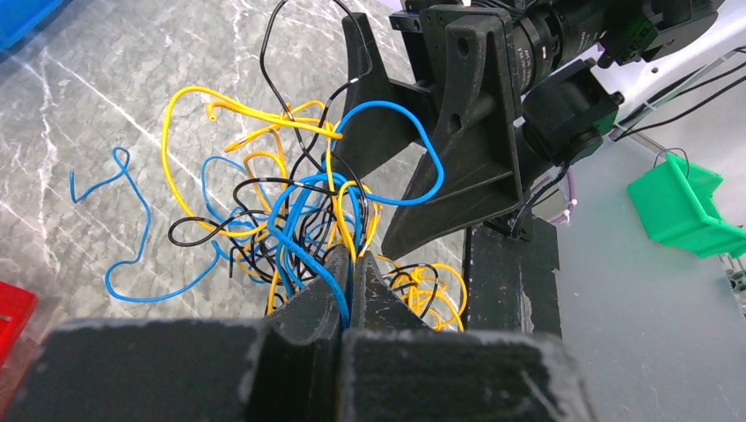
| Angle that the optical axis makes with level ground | 50° |
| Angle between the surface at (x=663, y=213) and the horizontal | 82° |
